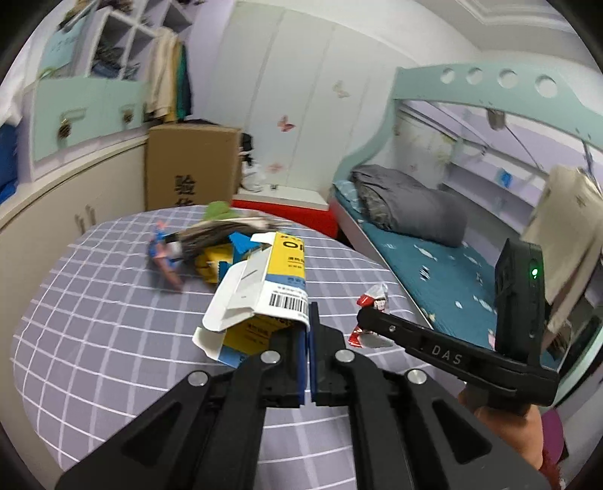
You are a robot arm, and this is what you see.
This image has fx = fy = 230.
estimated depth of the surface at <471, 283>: 110 centimeters
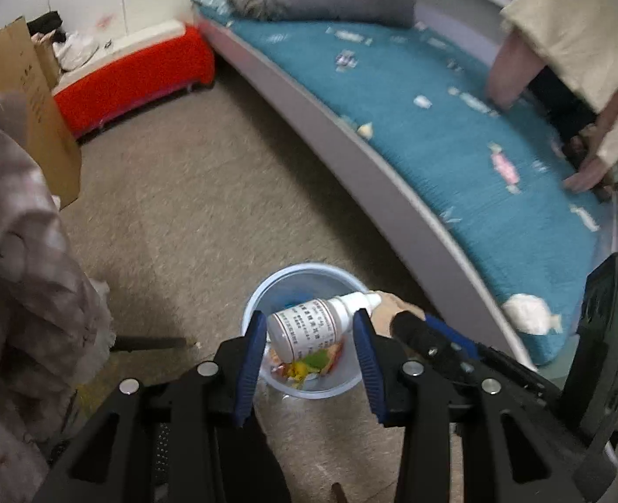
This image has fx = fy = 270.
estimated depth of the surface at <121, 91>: 86 centimeters
